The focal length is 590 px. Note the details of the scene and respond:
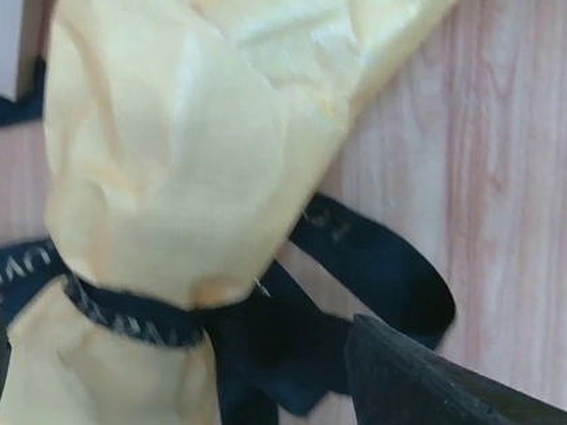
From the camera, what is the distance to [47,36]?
20.9 cm

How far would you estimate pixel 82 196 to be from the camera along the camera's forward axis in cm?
14.6

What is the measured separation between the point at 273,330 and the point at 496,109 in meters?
0.100

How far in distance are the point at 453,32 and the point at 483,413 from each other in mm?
145

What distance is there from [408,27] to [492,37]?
6.3 centimetres

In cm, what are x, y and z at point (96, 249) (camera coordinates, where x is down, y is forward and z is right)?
(1.0, 14.6, -4.8)

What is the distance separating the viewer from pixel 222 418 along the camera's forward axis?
0.675 feet

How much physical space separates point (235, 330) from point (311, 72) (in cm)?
8.2

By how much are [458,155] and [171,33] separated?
10.9cm

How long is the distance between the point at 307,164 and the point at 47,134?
0.243 ft

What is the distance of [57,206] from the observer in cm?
15.3

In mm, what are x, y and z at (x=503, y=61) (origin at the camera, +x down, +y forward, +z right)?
(-47, 203, 68)

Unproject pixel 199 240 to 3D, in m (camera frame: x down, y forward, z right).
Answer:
(0.007, 0.141, -0.021)

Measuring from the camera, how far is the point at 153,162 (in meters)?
0.137

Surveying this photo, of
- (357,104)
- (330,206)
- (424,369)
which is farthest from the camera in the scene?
(330,206)

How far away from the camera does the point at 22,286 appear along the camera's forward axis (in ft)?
0.676

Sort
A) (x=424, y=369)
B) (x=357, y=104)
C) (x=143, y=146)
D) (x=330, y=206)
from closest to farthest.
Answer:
(x=424, y=369) → (x=143, y=146) → (x=357, y=104) → (x=330, y=206)

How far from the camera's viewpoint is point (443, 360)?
0.385 ft

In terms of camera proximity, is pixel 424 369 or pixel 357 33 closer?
pixel 424 369

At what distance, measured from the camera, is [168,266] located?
0.142 metres

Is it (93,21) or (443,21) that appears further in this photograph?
(443,21)

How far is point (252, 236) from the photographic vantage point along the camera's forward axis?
14.8 centimetres
